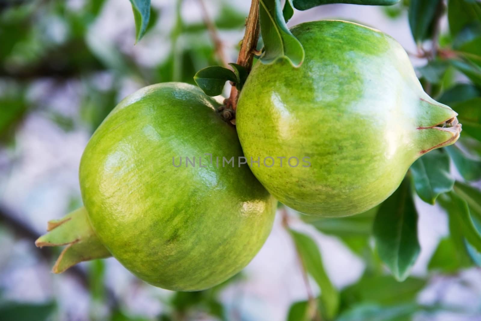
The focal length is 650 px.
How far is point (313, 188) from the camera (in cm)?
20.6
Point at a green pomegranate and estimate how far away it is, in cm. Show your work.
Position in the image: (165, 194)
Edges: (82, 156), (265, 239)
Size in pixels = √((265 - 82)² + (239 - 156)²) = 201 px
Physical size ≈ 7.0 cm
Distance from the camera = focal length · physical size / size in pixels = 650 · 7.0 / 201 = 22.6 cm
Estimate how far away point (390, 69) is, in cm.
20.7
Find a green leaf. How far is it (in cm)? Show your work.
Position in the image: (398, 231)
Edges: (398, 279), (404, 179)
Size in pixels = √((404 - 398)² + (279 - 179)²) = 100 px
Physical size ≈ 4.4 cm
Distance from the camera = focal length · physical size / size in pixels = 650 · 4.4 / 100 = 28.6 cm
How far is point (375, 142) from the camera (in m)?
0.20
